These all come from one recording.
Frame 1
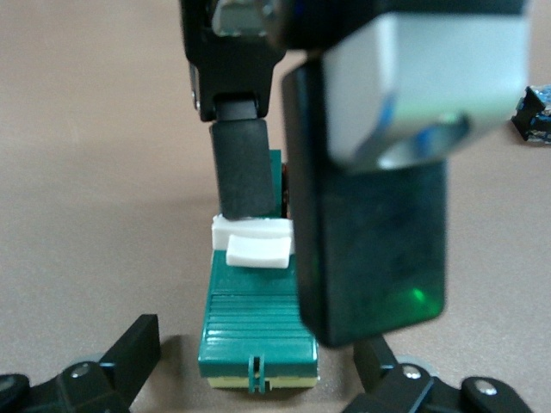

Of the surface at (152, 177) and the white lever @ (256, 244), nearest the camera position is the white lever @ (256, 244).
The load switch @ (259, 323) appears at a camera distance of 4.9 inches.
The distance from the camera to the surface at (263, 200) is 5.3 inches.
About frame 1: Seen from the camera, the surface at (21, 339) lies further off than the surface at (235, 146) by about 0.8 inches.
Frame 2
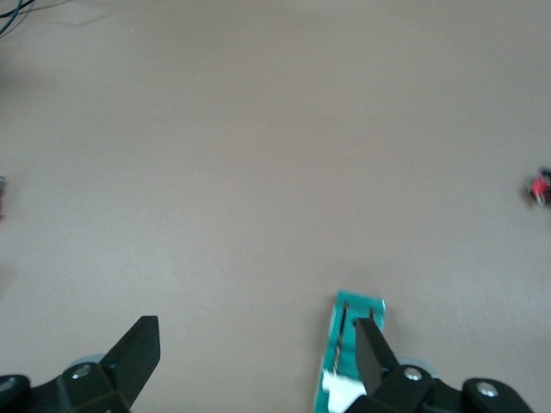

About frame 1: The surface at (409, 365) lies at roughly 4.3 inches from the camera.
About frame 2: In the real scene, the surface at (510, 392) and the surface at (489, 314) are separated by 9.2 inches, point to point.
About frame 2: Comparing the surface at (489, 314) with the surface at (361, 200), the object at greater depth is the surface at (361, 200).
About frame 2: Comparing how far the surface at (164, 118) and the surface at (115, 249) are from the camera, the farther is the surface at (164, 118).
